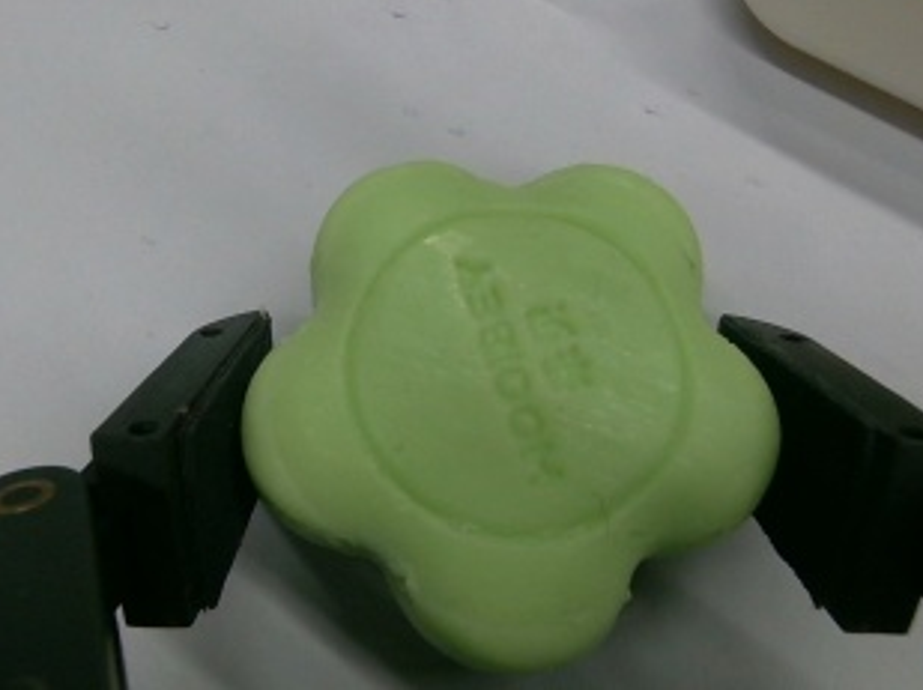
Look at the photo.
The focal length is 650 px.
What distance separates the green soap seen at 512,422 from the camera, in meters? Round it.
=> 0.07
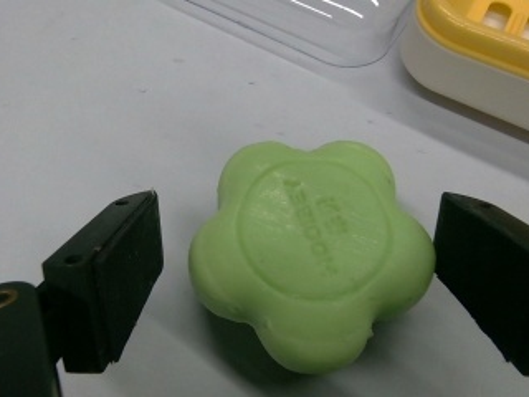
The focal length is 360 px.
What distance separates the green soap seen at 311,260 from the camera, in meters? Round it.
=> 0.09
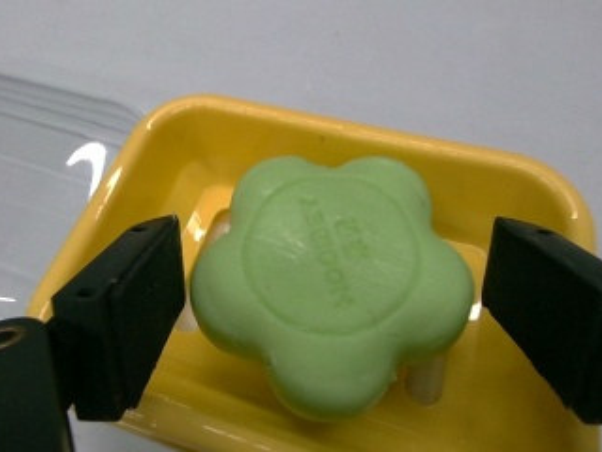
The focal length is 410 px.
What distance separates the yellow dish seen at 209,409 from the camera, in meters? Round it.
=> 0.09
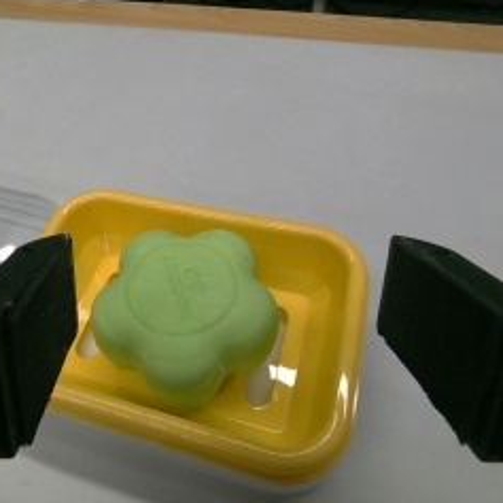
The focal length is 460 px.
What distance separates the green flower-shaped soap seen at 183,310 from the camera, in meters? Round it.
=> 0.15
